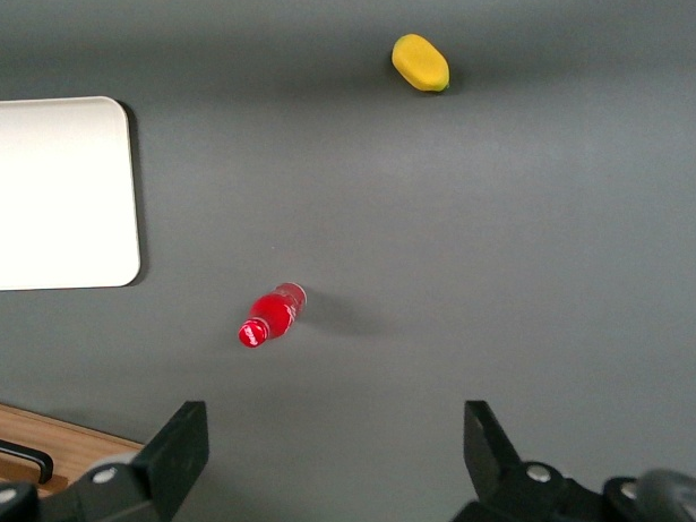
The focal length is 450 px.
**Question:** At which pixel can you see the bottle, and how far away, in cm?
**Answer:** (271, 316), 50 cm

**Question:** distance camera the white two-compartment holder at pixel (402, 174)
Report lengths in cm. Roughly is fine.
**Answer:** White two-compartment holder not found.

